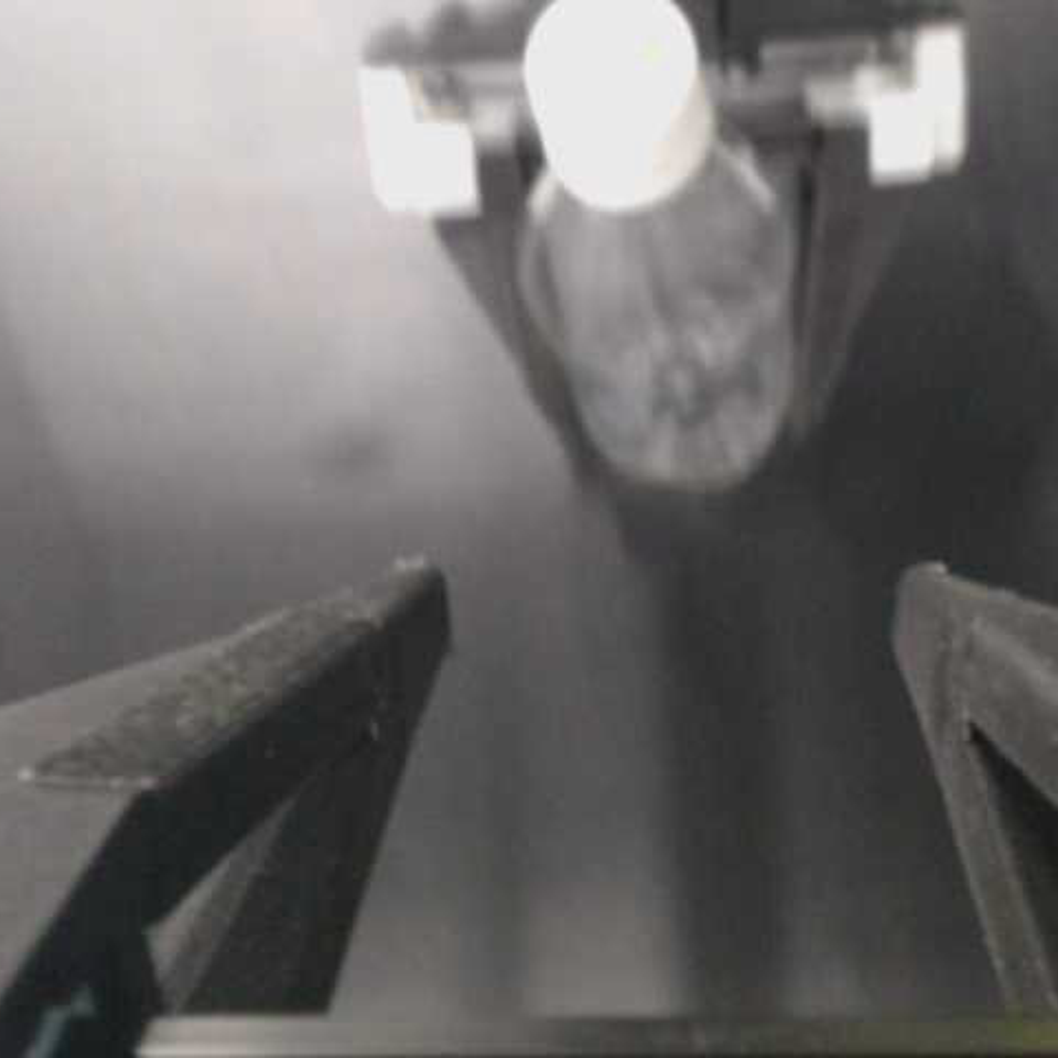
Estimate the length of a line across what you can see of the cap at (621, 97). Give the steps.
True size ≈ 3.3 cm
Endpoints: (534, 120), (705, 77)
Size in pixels = √((705 - 534)² + (120 - 77)²) = 176 px
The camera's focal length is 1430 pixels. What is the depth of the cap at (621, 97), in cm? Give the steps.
Distance = focal length · true size / size in pixels = 1430 · 3.3 / 176 = 26.8 cm
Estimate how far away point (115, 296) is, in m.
0.472
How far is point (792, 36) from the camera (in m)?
0.355
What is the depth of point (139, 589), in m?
0.452
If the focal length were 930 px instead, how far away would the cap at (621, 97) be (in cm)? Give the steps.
Distance = focal length · true size / size in pixels = 930 · 3.3 / 176 = 17.4 cm
